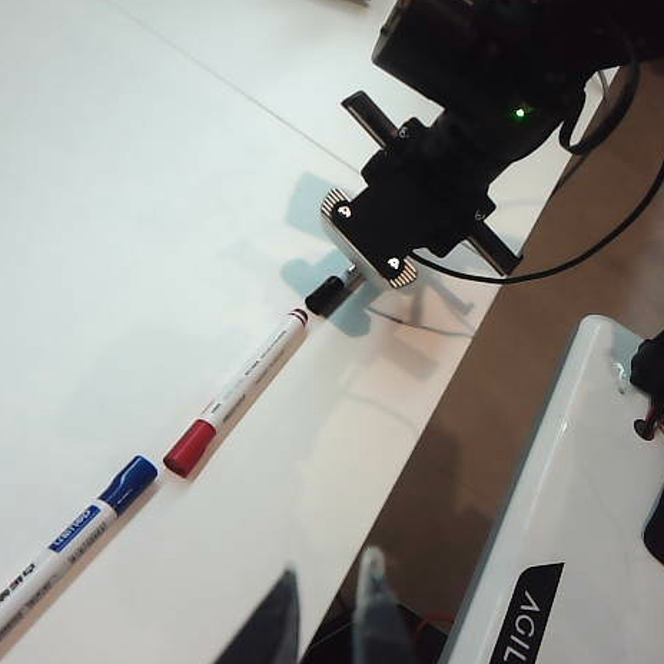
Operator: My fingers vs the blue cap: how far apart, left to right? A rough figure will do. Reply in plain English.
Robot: From here, 13 cm left.
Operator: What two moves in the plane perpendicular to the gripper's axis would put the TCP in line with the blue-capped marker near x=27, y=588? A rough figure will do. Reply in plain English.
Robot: The gripper should go 17 cm left and 18 cm down.
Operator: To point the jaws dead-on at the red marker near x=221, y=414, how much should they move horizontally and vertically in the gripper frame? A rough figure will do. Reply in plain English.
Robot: The in-plane displacement from the gripper axis to the red marker near x=221, y=414 amounts to 10 cm left and 16 cm down.
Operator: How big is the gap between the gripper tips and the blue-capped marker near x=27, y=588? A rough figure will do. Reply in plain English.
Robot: I'd put it at 28 cm.
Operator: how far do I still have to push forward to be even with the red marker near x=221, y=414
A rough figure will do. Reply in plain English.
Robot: Looks like 26 cm.
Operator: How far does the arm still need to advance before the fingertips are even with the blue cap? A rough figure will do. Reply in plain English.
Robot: Close to 21 cm.
